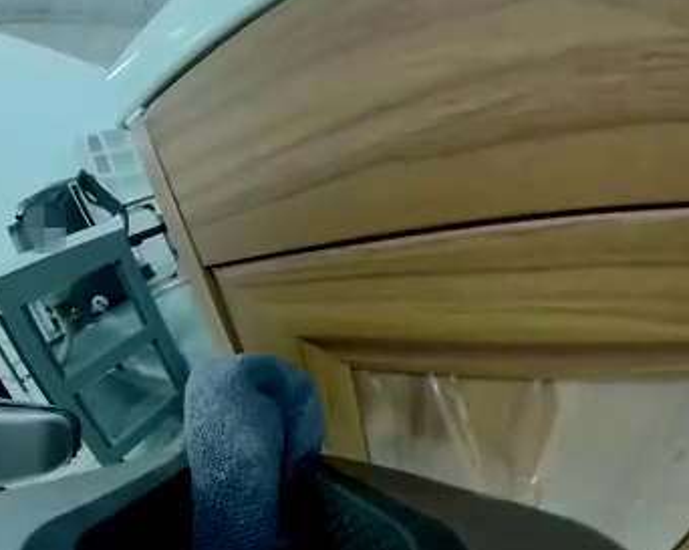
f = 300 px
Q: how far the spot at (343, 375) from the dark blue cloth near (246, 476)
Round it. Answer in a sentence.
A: The distance of the spot at (343, 375) from the dark blue cloth near (246, 476) is about 6 cm.
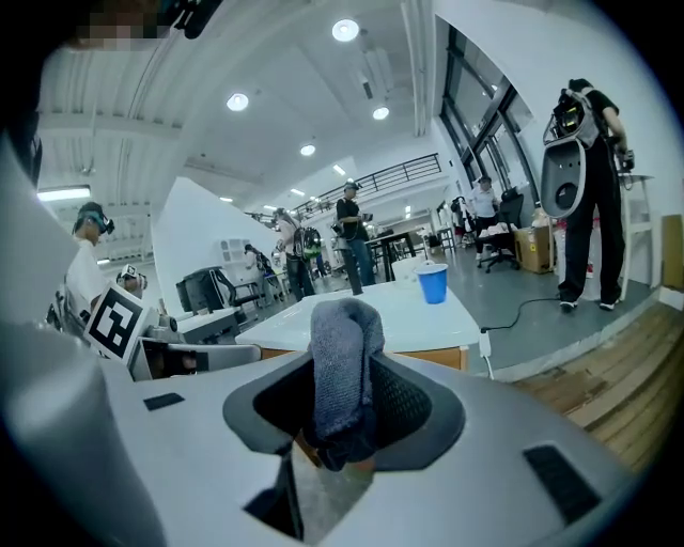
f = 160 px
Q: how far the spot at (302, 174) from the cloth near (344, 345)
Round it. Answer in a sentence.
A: The distance of the spot at (302, 174) from the cloth near (344, 345) is about 693 cm.
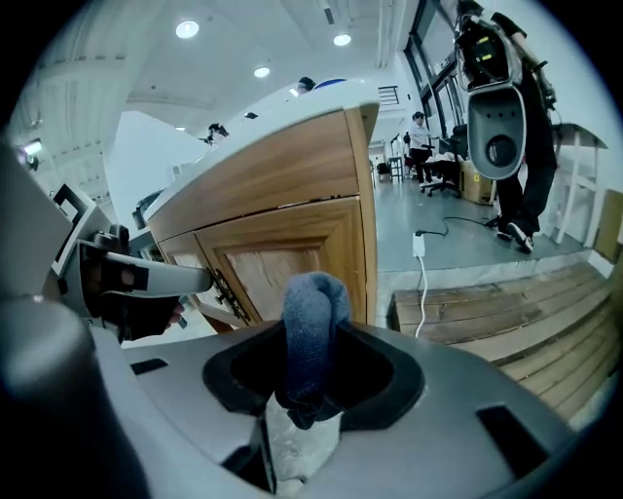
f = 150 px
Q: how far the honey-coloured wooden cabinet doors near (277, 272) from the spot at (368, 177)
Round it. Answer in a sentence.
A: The distance of the honey-coloured wooden cabinet doors near (277, 272) from the spot at (368, 177) is about 17 cm.
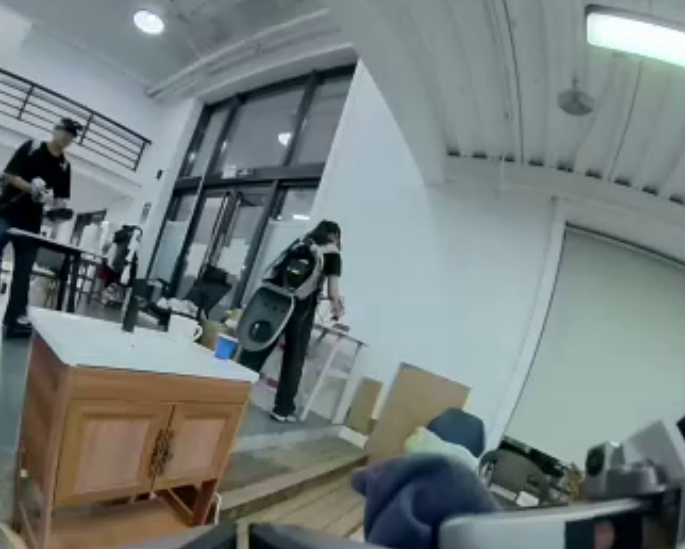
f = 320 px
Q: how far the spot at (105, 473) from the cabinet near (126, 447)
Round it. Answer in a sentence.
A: The distance of the spot at (105, 473) from the cabinet near (126, 447) is about 8 cm.
